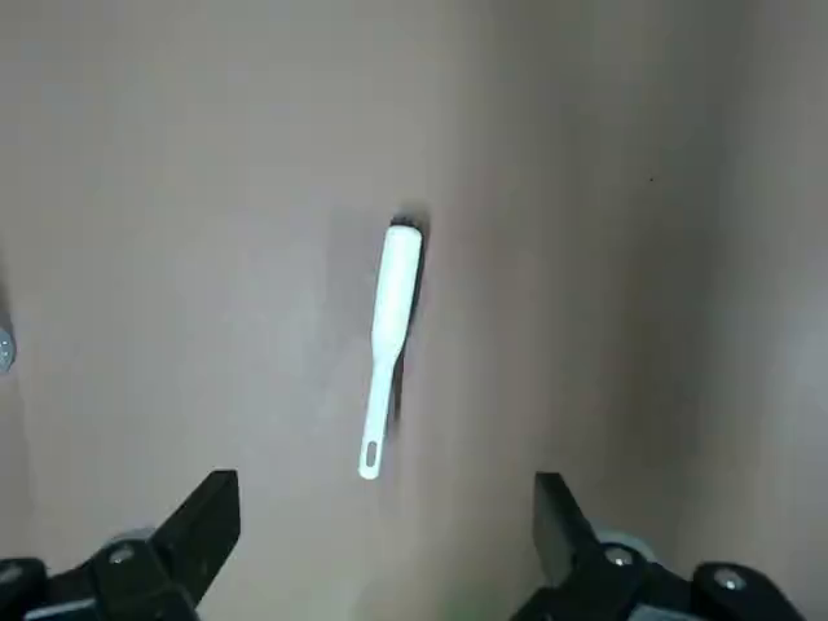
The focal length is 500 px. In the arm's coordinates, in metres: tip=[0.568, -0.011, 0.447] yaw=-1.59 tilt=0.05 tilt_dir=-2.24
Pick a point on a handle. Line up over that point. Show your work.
Handle: at (383, 369)
Spot straight below the gripper: (399, 306)
Gap right in the picture ≈ -0.020 m
Gap up in the picture ≈ -0.069 m
Picture right, in the arm's axes = (cos(yaw), sin(yaw)) = (cos(-1.59), sin(-1.59)) = (-0.019, -1.000)
Picture up, in the arm's axes = (-sin(yaw), cos(yaw)) = (1.000, -0.019)
Move = gap right × picture right + gap up × picture up = -0.020 × (-0.019, -1.000) + (-0.069) × (1.000, -0.019) = (-0.069, 0.021) m
Goal = tip + move = (0.568, -0.011) + (-0.069, 0.021) = (0.499, 0.010) m
Distance to move = √((-0.069)² + 0.021²) = 0.072 m
Lined up before the move (within 0.02 m)? 0.072 ≥ 0.02, so no
